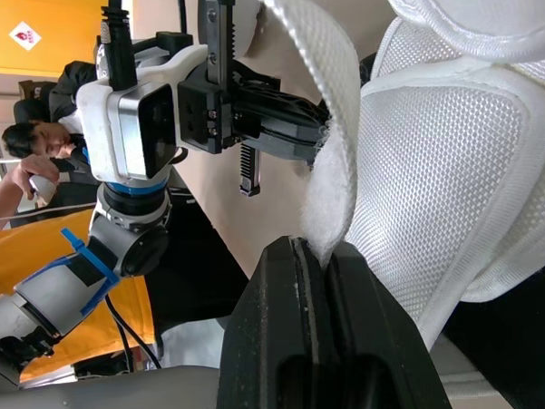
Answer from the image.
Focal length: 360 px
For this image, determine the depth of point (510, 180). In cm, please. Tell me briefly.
It's 9.9 cm away.

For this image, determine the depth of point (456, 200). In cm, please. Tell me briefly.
It's 10.8 cm away.

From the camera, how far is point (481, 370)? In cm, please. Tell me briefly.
The depth is 15.2 cm.

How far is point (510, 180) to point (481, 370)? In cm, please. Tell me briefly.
It's about 9.8 cm.

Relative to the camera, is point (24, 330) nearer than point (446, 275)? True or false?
false

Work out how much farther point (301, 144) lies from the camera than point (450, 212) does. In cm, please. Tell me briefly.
Just about 7.6 cm.

